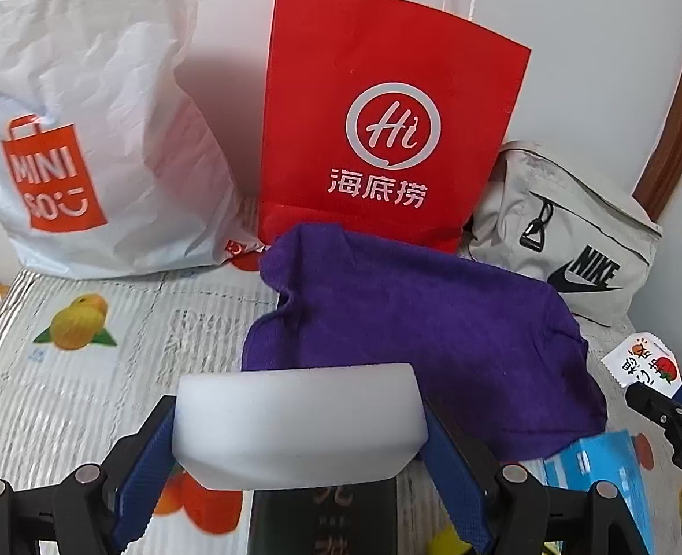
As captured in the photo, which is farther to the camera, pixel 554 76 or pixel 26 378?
pixel 554 76

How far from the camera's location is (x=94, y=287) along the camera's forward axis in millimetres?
284

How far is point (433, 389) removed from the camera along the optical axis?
0.290 meters

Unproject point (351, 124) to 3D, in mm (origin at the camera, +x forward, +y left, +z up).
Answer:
(291, -11, 134)

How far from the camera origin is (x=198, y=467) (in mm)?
92

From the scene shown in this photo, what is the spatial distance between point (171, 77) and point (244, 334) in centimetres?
21.6

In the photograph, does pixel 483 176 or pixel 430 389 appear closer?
pixel 430 389

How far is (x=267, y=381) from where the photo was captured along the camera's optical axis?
104 mm

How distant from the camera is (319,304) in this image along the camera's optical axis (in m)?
0.329

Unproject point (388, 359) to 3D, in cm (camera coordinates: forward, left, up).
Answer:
(30.0, -4.1, -7.0)

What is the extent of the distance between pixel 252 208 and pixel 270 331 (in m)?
0.178

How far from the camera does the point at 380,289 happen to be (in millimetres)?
361

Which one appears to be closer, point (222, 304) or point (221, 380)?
point (221, 380)

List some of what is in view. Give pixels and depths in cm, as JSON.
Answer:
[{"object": "fruit-print cloth", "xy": [75, 398], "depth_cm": 20.8}, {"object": "red paper bag", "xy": [387, 114], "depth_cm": 28.6}, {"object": "white plastic bag", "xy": [92, 138], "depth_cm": 17.7}, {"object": "dark green box", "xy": [321, 548], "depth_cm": 13.7}, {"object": "white foam block", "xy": [297, 421], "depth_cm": 9.7}]

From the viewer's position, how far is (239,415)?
0.314 feet

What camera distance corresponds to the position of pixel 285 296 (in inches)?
11.19

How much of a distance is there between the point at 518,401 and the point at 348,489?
0.220 metres

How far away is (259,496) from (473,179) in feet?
1.075
